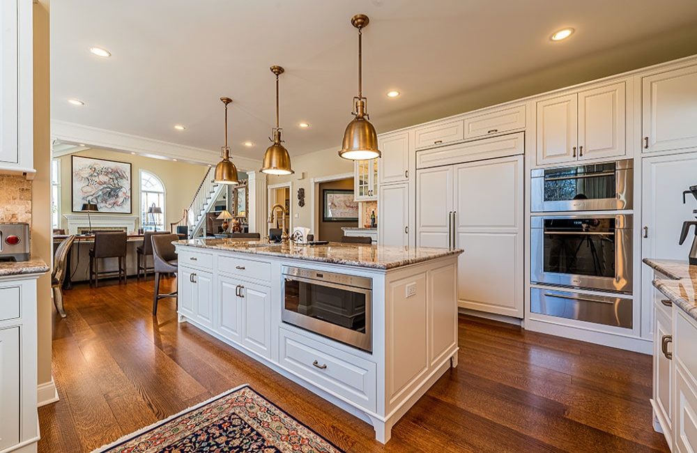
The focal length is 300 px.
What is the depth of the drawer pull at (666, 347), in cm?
131.6
